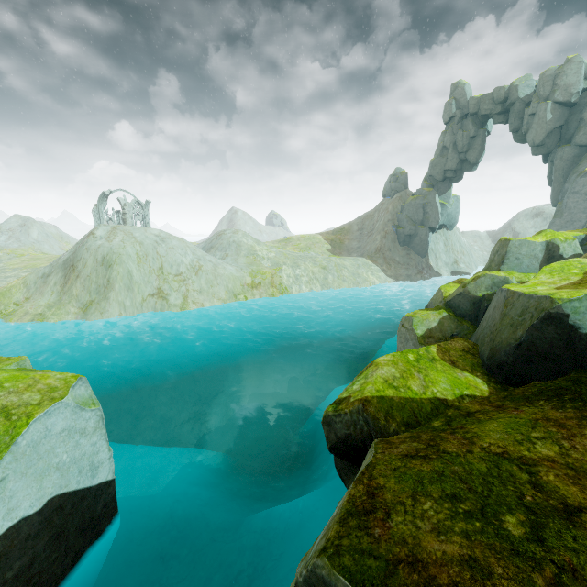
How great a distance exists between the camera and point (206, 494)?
483 inches

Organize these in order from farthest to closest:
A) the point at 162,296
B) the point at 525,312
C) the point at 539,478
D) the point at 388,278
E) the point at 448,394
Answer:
1. the point at 388,278
2. the point at 162,296
3. the point at 525,312
4. the point at 448,394
5. the point at 539,478

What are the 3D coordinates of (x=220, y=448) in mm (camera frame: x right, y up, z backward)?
(-5361, -11362, -21578)

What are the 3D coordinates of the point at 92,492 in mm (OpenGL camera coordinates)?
(-5273, -5201, -7688)

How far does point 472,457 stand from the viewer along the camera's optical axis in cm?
459

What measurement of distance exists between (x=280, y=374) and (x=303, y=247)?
30054 mm

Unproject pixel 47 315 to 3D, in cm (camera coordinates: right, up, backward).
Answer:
(-2328, -212, -2775)

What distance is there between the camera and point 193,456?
14.8 metres

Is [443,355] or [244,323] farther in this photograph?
[244,323]

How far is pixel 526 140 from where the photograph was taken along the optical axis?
129 feet

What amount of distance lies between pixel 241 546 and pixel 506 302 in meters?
11.9

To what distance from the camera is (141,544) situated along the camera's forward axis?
10.1 meters

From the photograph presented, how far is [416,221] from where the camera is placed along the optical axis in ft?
160

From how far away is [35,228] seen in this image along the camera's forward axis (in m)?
65.1

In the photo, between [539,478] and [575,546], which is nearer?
[575,546]

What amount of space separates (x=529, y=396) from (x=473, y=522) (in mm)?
4334

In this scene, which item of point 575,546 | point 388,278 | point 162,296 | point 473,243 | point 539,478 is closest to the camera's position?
point 575,546

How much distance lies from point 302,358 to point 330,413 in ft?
81.1

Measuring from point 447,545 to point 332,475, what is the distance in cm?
1034

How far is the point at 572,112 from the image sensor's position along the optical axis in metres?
36.5

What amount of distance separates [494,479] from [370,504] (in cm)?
179

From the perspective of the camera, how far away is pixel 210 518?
1098 cm

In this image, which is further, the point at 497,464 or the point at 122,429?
the point at 122,429
